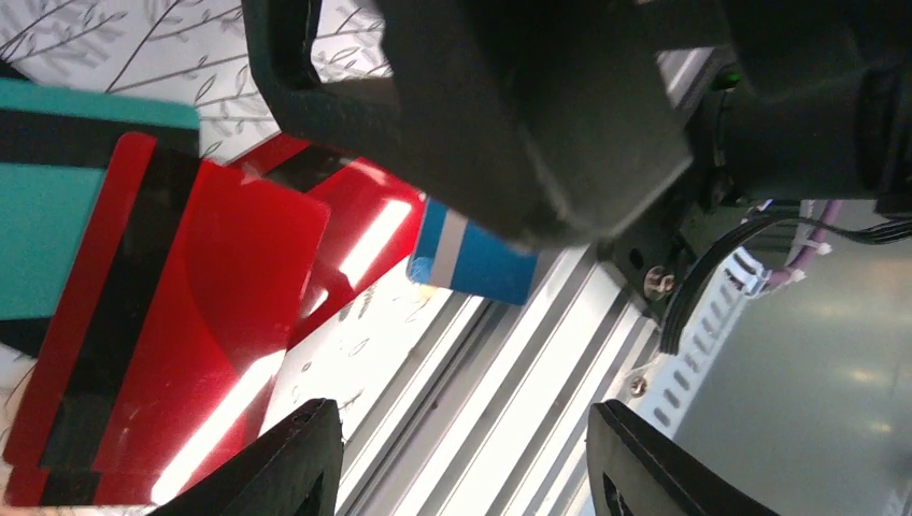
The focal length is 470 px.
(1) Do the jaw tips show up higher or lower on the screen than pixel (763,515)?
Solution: Higher
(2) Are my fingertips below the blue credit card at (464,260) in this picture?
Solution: Yes
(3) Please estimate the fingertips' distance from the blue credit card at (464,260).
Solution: Roughly 8.2 centimetres
